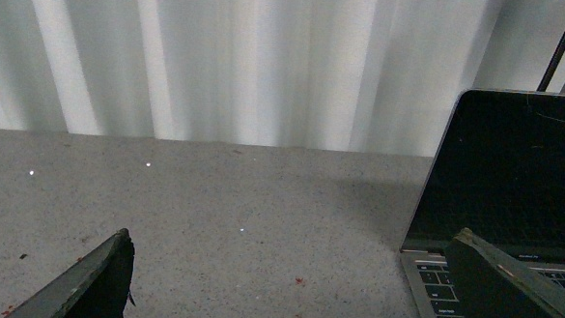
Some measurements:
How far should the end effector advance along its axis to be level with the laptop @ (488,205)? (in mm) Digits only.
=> 242
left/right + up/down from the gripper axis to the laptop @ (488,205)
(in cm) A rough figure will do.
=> 23 right; 17 down
